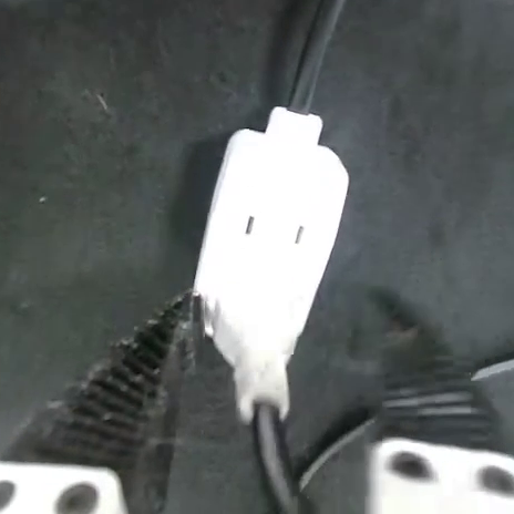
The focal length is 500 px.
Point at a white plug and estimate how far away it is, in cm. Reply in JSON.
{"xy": [281, 186], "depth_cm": 11.7}
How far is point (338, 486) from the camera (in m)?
0.190
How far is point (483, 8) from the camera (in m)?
0.116
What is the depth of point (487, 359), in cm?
16.7
